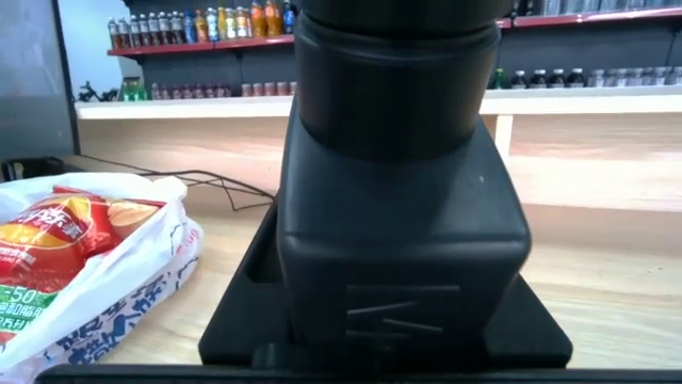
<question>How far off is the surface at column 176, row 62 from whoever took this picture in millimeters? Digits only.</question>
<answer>1867</answer>
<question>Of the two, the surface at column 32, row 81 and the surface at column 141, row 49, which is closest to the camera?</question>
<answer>surface at column 32, row 81</answer>
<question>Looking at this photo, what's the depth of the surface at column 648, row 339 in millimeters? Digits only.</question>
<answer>293</answer>
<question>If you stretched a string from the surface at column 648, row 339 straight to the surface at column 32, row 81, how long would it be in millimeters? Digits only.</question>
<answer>886</answer>
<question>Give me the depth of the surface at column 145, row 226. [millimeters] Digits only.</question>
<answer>340</answer>
